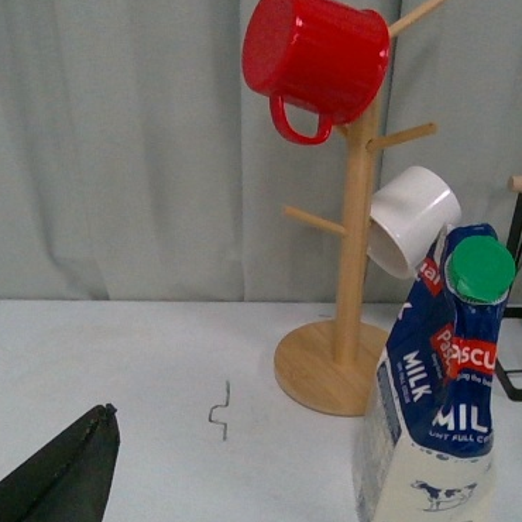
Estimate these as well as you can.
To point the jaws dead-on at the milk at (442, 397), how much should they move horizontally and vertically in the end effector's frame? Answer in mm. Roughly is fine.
68 mm to the right / 115 mm down

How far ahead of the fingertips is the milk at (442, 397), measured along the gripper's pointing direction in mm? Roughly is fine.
roughly 138 mm

